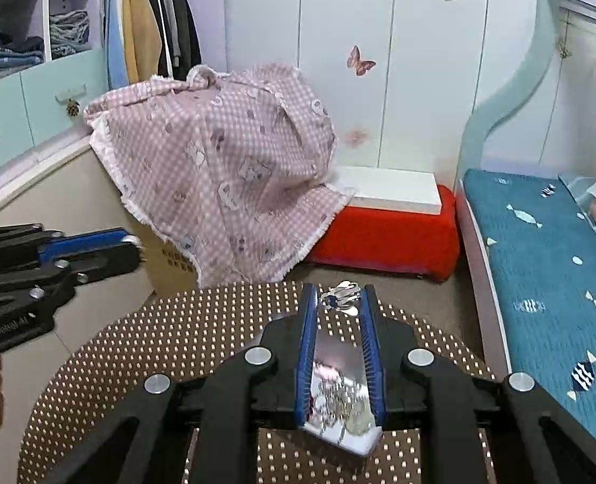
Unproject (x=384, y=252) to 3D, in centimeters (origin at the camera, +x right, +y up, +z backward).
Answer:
(35.4, -4.5, -132.7)

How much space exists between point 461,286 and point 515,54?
3.481 feet

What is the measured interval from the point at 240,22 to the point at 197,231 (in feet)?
3.234

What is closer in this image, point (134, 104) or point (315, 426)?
point (315, 426)

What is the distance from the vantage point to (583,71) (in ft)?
2.927

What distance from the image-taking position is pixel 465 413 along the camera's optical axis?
0.055 meters

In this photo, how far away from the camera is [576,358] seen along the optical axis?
541mm

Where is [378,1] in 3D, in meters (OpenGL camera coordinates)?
(0.303, 0.971, -1.047)

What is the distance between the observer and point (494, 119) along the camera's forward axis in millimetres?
1171

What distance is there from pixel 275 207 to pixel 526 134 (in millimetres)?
1156

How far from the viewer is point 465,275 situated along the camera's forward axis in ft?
4.554

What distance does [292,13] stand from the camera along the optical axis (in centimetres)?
116.4

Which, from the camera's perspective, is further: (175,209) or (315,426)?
(175,209)

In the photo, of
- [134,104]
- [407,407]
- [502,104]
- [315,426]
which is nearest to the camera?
[407,407]

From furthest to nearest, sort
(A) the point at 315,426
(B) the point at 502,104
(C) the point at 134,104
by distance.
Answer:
(B) the point at 502,104
(C) the point at 134,104
(A) the point at 315,426

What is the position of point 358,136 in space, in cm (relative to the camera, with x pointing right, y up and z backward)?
(27.2, 47.8, -142.7)

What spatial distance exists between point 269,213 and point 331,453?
1005mm

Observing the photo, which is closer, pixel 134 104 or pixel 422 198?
pixel 134 104

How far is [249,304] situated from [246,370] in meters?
0.358

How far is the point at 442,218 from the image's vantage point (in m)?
1.189

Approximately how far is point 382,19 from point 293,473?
4.720 ft

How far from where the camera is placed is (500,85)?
1.095m

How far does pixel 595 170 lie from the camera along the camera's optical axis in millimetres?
1112
